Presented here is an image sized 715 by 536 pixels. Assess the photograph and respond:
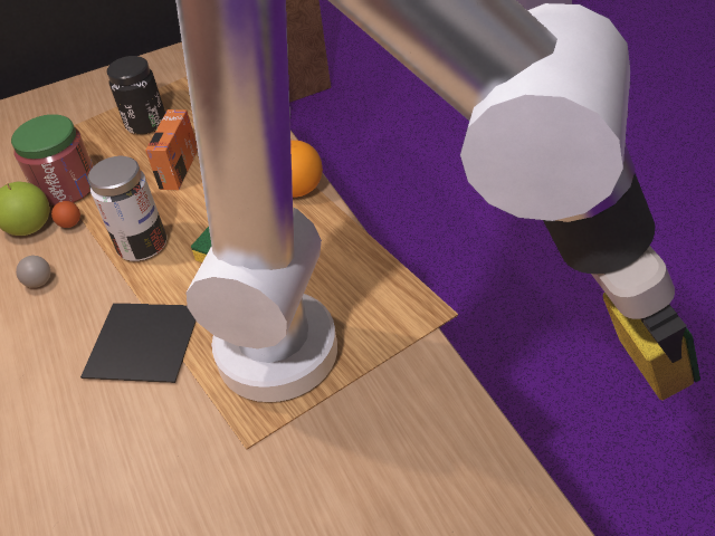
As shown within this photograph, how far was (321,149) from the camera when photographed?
2.343 m

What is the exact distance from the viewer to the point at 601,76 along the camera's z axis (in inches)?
19.89

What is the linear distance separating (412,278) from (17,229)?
0.517 meters

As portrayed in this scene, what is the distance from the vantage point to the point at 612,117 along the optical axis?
494 mm

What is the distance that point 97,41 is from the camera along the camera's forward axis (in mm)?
1407

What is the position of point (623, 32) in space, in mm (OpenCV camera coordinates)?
(866, -764, 2619)

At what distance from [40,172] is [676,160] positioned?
168.9 cm

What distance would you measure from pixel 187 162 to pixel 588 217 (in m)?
0.701

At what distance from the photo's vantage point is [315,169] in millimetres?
1039

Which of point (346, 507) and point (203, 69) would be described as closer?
point (203, 69)

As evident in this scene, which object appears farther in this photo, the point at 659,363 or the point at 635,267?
the point at 659,363

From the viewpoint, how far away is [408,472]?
0.778 meters

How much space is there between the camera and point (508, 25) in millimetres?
503

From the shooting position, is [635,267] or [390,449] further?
[390,449]

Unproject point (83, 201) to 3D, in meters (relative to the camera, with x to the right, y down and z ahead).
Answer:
(-0.378, -0.092, 1.112)

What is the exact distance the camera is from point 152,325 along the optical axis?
36.84 inches

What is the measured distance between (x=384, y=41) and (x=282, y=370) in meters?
0.411
